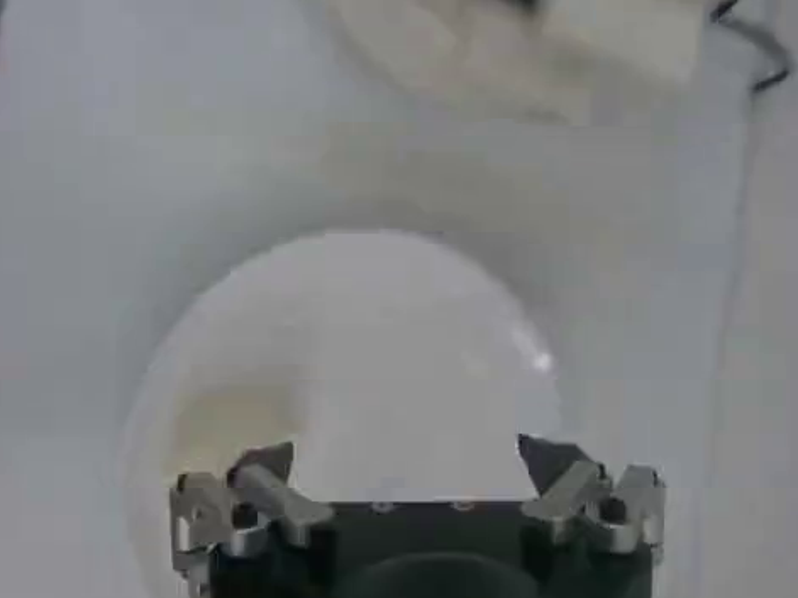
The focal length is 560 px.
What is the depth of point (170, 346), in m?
0.332
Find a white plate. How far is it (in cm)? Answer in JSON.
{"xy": [358, 349], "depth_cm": 38.2}
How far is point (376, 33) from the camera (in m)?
0.353
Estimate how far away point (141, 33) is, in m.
0.347
